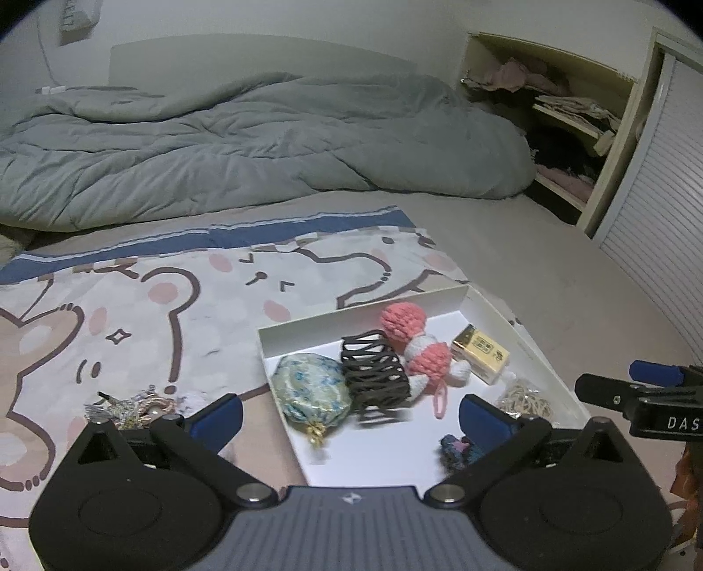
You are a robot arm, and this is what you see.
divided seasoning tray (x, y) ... no divided seasoning tray in view
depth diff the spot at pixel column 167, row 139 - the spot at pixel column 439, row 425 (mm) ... 252
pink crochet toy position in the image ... column 413, row 343
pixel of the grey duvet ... column 241, row 145
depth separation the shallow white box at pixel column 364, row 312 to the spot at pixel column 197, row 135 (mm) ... 232
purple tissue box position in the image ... not visible
